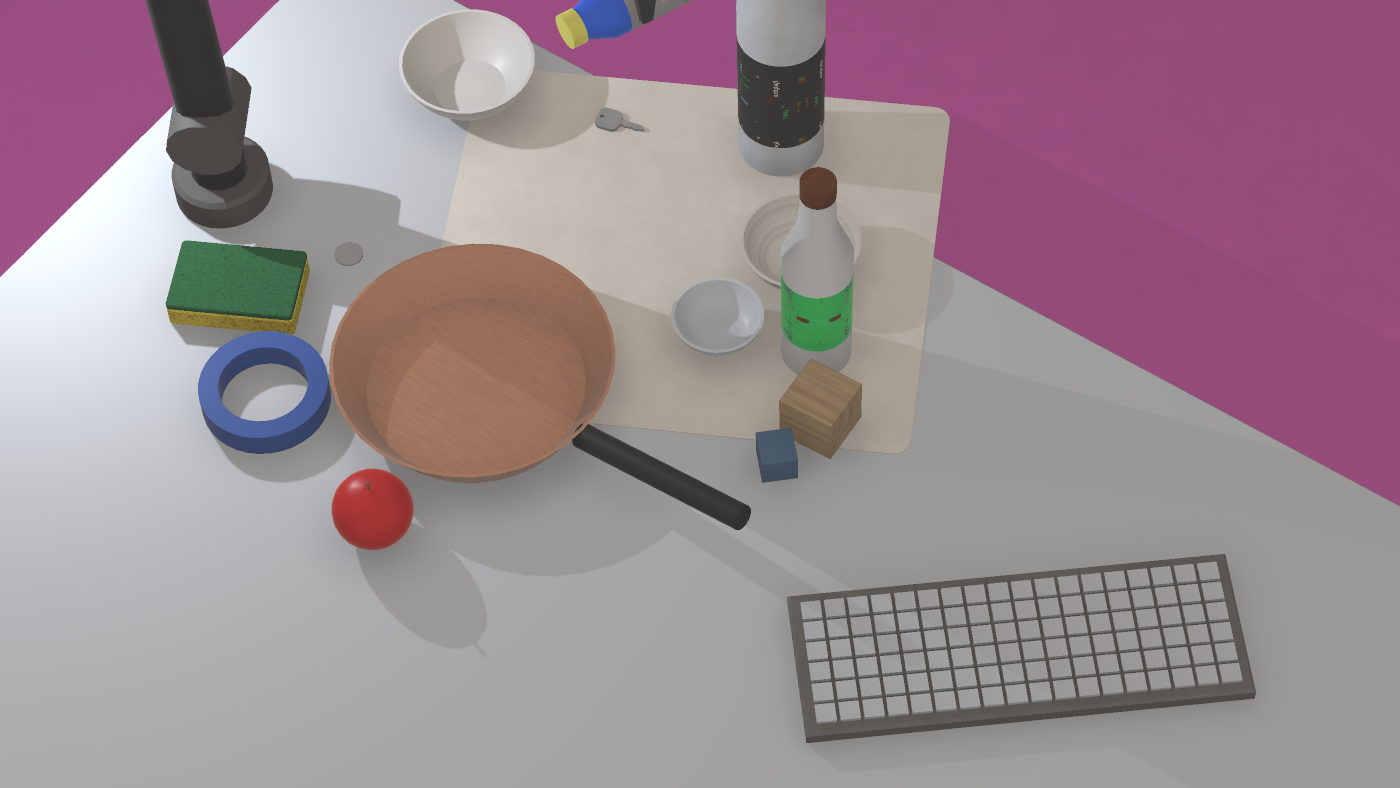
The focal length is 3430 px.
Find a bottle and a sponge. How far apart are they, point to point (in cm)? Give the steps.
Bottle: pixel (817, 279), depth ≈ 279.3 cm
Sponge: pixel (238, 287), depth ≈ 294.2 cm
Offset in the image plane ≈ 49.1 cm
Depth offset = 294.2 - 279.3 = 14.9 cm
Straight-line distance = sqrt(offset in the image plane^2 + depth offset^2) = sqrt(49.1^2 + 14.9^2) = 51.3 cm
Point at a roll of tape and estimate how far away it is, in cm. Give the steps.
Position in the image: (277, 428)
Edge pixels: (200, 404), (328, 380)
Span in pixels = sqrt((328 - 200)^2 + (404 - 380)^2) = 130 px
True span ≈ 10.9 cm
Distance from the camera = focal length * true span / span in pixels = 3430 * 10.9 / 130 = 287.6 cm
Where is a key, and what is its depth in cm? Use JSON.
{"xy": [614, 121], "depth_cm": 306.8}
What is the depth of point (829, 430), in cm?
282.6
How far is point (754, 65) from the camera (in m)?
2.92
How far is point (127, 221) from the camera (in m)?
3.02
